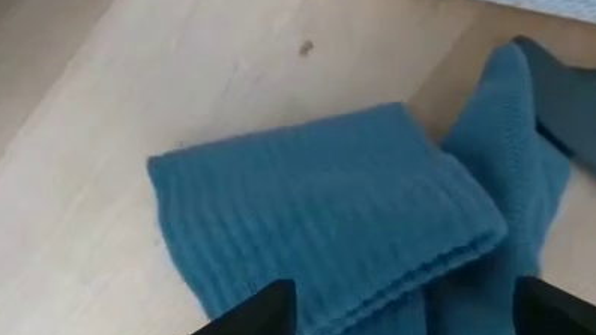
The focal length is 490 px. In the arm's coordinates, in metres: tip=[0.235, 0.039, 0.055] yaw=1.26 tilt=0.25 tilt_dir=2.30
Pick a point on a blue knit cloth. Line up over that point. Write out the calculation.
Blue knit cloth: at (331, 203)
Spot straight below the gripper: (393, 283)
Gap right in the picture ≈ -0.014 m
Gap up in the picture ≈ 0.018 m
Picture right, in the arm's axes = (cos(yaw), sin(yaw)) = (cos(1.26), sin(1.26)) = (0.306, 0.952)
Picture up, in the arm's axes = (-sin(yaw), cos(yaw)) = (-0.952, 0.306)
Move = gap right × picture right + gap up × picture up = -0.014 × (0.306, 0.952) + 0.018 × (-0.952, 0.306) = (-0.021, -0.008) m
Target = tip + move = (0.235, 0.039) + (-0.021, -0.008) = (0.214, 0.031) m
Length of the move = √((-0.021)² + (-0.008)²) = 0.022 m
Lined up to begin with (within 0.02 m)? 0.022 ≥ 0.02, so no
